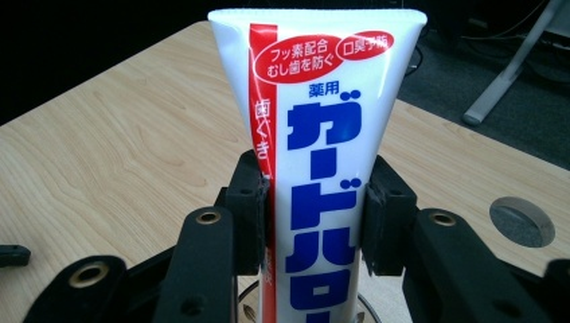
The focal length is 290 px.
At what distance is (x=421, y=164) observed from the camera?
0.995ft

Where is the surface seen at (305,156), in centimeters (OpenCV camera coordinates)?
(0.6, -0.1, 7.8)

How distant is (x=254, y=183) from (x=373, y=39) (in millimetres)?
47

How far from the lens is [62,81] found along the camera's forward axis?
55.5 cm

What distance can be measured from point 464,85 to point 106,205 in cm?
150.1

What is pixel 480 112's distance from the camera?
3.905 feet

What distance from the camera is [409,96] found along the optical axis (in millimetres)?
1314

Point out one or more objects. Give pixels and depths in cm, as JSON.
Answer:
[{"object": "tube", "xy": [316, 155], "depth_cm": 7.8}]

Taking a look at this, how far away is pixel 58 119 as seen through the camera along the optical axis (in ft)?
1.274

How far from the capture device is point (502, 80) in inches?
51.29

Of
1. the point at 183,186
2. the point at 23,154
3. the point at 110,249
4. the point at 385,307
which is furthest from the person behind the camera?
the point at 23,154

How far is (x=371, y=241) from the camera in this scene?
80mm

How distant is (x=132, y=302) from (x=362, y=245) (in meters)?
0.061

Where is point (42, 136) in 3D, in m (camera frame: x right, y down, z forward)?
(-0.309, -0.031, 0.369)

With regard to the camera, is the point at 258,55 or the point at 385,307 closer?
the point at 258,55

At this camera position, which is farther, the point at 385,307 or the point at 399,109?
the point at 399,109

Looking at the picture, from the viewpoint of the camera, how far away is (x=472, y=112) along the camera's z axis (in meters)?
1.192
